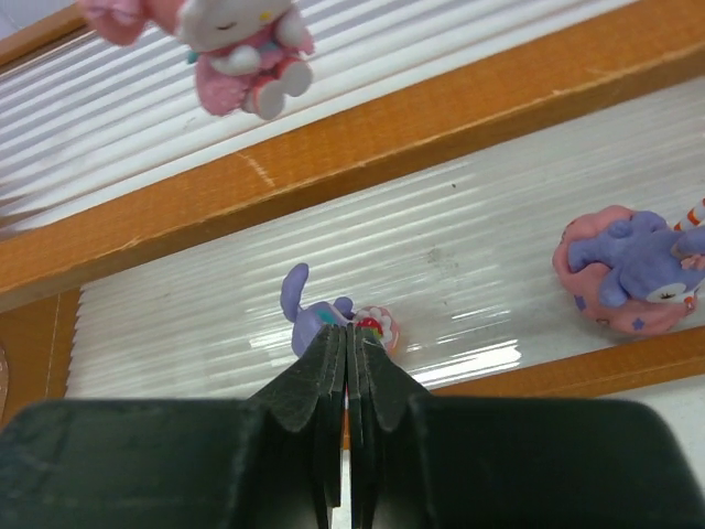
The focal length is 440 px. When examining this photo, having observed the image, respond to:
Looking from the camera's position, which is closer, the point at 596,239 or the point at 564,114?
the point at 564,114

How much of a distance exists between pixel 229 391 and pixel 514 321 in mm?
169

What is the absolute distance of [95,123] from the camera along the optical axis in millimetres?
155

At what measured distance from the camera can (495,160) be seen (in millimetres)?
267

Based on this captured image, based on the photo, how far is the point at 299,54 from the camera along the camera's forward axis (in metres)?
0.113

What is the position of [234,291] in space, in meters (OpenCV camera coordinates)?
(-0.078, 0.019, 0.290)

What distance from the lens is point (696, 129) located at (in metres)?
0.237

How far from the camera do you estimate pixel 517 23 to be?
0.107 metres

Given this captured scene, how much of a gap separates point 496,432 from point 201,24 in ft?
0.309

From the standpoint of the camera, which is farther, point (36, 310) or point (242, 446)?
point (36, 310)

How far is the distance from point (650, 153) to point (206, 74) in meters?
0.241

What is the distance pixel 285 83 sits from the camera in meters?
0.113

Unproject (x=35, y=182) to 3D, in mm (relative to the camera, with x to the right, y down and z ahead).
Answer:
(-110, -28, 150)

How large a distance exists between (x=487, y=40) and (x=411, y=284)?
16.0 cm

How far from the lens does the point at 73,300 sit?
0.325m

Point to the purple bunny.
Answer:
[312, 320]

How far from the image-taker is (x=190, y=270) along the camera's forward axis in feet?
1.019

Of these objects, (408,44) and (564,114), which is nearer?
(564,114)
